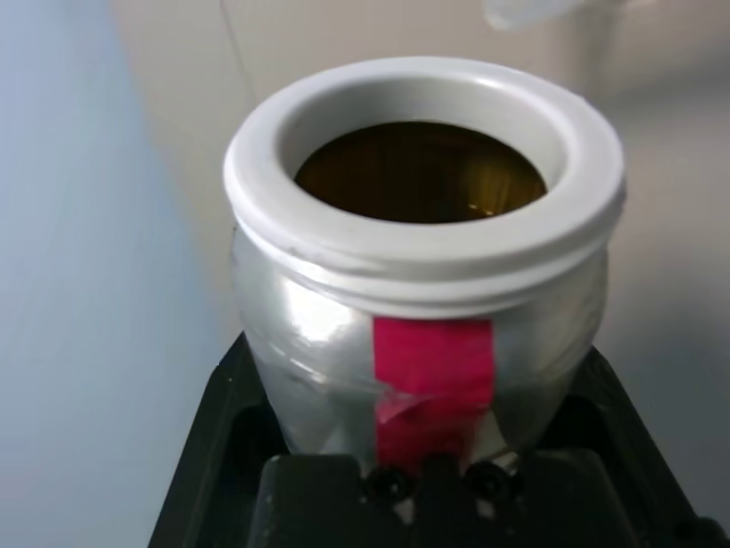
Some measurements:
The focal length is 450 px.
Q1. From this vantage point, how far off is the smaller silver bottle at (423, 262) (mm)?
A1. 52 mm.

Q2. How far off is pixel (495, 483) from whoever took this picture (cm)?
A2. Approximately 6.1 cm.

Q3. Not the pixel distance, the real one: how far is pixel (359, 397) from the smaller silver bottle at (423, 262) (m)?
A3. About 0.023 m.

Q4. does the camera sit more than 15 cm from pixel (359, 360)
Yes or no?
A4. No

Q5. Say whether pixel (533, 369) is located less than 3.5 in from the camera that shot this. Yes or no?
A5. Yes

